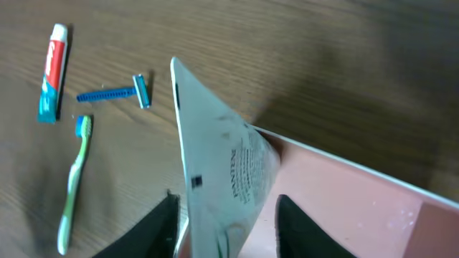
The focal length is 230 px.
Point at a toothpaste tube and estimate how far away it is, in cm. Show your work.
Location: (58, 40)
Opposite edges: (45, 122), (61, 24)
Size in pixels = √((61 - 45)² + (122 - 24)²) = 99 px
Actual size ≈ 14.7 cm
Distance from the camera = focal length · actual size / size in pixels = 230 · 14.7 / 99 = 34.2 cm
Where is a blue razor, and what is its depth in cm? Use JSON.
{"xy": [118, 93], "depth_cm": 31.9}
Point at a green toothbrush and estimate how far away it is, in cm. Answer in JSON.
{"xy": [83, 128], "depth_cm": 31.7}
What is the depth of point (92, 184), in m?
0.315
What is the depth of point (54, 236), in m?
0.319
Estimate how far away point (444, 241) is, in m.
0.218
